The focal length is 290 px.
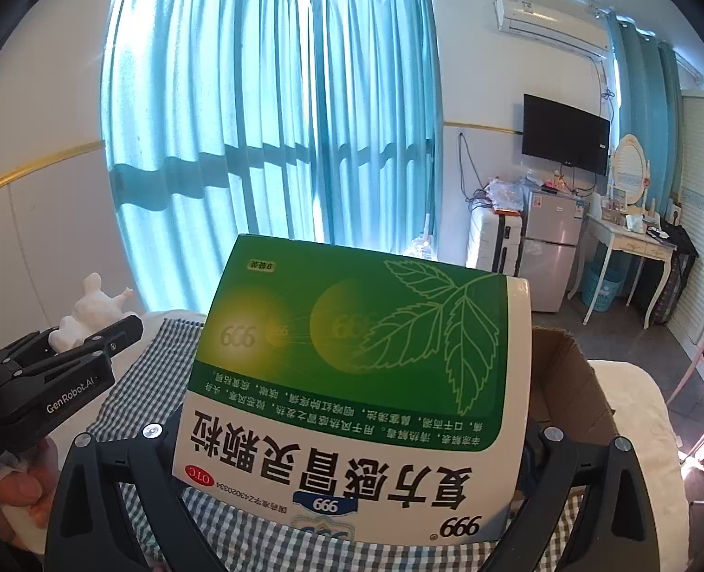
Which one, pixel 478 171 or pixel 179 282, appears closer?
pixel 179 282

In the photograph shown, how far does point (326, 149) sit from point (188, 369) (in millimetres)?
1826

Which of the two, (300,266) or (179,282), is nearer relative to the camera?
(300,266)

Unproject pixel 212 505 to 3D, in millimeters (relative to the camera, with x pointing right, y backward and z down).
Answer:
(-217, -306, 337)

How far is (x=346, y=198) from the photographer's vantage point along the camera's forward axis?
2.130 metres

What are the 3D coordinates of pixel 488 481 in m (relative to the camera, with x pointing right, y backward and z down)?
(0.036, -0.056, 0.051)

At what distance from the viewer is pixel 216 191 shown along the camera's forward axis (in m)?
1.076

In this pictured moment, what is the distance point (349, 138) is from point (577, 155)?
64.56 inches

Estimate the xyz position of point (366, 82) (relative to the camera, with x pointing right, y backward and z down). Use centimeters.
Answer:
(10.2, -165.7, -144.0)

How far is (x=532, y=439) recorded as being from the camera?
64mm

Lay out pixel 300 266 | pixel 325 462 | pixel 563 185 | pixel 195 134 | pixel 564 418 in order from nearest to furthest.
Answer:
1. pixel 325 462
2. pixel 300 266
3. pixel 564 418
4. pixel 195 134
5. pixel 563 185

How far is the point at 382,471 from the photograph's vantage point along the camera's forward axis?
0.196 feet

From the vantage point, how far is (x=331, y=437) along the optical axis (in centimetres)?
6.4

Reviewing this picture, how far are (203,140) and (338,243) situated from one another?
1474 mm

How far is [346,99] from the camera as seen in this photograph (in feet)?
5.730

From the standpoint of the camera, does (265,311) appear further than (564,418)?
No

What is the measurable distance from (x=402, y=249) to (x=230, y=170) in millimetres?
1419

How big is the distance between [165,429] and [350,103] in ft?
7.084

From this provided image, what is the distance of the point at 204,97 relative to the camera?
86.4cm

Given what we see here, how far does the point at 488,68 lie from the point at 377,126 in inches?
36.09

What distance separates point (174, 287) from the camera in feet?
3.116

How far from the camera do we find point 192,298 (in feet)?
3.418

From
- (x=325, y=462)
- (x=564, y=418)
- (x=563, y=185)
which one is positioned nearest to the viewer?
(x=325, y=462)
